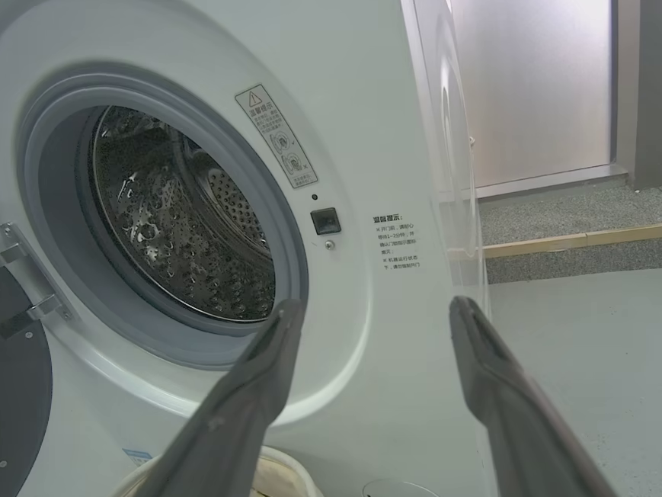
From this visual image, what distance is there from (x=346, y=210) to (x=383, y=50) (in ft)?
0.393

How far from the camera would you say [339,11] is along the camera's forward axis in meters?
0.223

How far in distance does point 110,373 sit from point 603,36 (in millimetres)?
1239

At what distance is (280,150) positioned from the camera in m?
0.299

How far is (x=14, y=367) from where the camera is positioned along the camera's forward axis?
0.454 metres

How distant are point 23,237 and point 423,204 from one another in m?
0.466

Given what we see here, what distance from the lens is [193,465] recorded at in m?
0.064

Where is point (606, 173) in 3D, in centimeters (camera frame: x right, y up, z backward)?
(74.5, 20.6, -93.5)

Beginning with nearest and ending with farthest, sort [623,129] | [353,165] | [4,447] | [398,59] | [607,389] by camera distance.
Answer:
[398,59] < [353,165] < [4,447] < [607,389] < [623,129]

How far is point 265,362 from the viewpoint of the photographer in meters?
0.086

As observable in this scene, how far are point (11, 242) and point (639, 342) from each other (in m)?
0.973

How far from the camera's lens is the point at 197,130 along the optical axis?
12.25 inches

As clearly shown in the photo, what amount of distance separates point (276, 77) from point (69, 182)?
0.322 m

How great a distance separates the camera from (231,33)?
253 millimetres

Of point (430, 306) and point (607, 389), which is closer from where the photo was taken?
point (430, 306)

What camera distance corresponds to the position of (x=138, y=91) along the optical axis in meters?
0.319

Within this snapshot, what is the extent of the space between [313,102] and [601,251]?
823 mm

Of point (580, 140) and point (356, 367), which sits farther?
point (580, 140)

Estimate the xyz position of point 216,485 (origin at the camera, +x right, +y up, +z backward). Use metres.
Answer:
(-0.019, -0.040, -0.064)

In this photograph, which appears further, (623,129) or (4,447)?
(623,129)

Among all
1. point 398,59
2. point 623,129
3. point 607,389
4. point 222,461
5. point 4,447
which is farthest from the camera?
point 623,129

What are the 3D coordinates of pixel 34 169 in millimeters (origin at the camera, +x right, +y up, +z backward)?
(-297, 79, -404)

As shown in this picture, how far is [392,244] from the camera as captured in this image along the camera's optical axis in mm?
281
